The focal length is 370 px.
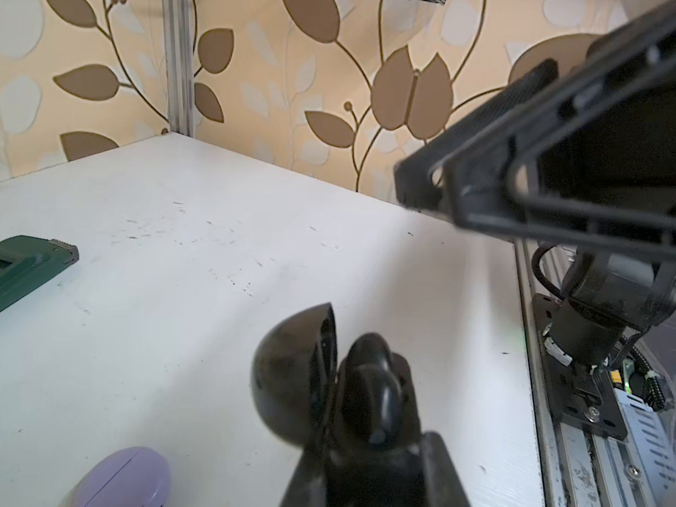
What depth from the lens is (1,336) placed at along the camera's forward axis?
0.345 metres

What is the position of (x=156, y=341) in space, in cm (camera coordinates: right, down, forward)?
(-16.1, 7.4, 36.0)

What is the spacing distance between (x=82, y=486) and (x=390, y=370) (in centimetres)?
24.6

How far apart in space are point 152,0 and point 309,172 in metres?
0.394

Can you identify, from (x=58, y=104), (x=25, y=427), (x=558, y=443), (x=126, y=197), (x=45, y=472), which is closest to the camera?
(x=45, y=472)

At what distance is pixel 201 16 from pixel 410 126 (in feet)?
1.486

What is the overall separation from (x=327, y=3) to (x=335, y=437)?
0.721 m

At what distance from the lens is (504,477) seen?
29.4cm

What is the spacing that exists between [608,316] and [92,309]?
49.2 cm

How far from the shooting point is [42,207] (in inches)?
19.97

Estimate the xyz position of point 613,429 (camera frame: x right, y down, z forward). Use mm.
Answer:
(261, 155, 330)

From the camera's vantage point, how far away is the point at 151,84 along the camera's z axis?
75.1 cm

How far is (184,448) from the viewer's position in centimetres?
28.7

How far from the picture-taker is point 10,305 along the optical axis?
373 mm

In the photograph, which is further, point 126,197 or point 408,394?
point 126,197

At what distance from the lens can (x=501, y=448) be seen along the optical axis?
1.033ft

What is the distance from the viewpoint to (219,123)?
82.7 centimetres

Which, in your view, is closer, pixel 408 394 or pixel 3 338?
pixel 408 394

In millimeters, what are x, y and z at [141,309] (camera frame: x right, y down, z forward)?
(-189, 50, 389)

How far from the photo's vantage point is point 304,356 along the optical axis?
0.300ft

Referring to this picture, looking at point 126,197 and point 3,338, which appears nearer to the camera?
point 3,338

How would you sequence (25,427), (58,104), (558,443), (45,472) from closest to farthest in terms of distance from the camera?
(45,472), (25,427), (558,443), (58,104)

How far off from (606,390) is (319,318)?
404 millimetres
